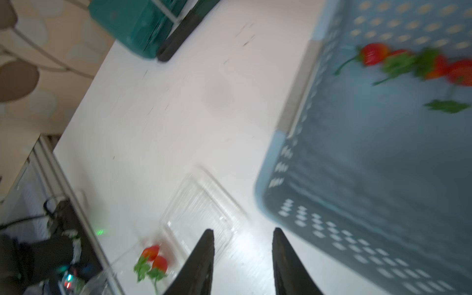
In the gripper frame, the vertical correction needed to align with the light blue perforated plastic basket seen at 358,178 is 0.9 inches down.
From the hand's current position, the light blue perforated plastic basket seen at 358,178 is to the right.
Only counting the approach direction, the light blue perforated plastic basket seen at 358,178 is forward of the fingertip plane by 3.4 inches.
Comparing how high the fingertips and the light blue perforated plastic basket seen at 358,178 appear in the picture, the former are lower.
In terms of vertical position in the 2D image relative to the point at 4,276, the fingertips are further up.
